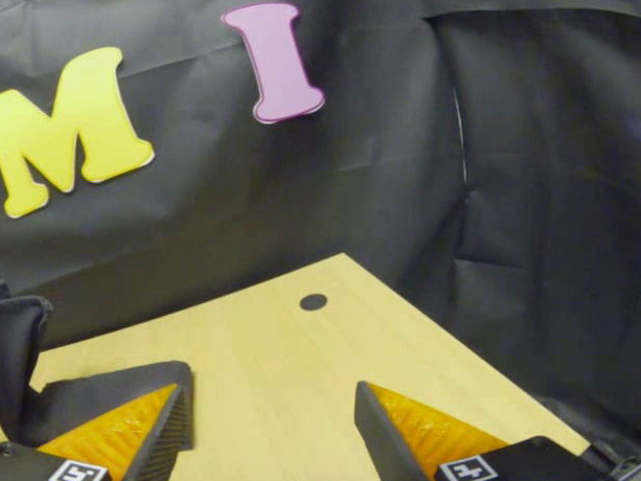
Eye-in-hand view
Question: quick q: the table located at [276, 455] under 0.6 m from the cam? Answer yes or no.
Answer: yes

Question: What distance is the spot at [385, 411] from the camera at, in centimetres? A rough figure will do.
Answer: 11 cm

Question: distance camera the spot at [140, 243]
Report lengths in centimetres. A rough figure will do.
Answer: 60 cm

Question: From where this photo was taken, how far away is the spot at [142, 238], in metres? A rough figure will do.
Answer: 0.60 m

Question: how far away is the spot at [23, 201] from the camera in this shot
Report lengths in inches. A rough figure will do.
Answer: 19 in

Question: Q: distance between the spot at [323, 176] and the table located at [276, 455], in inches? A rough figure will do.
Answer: 24 in

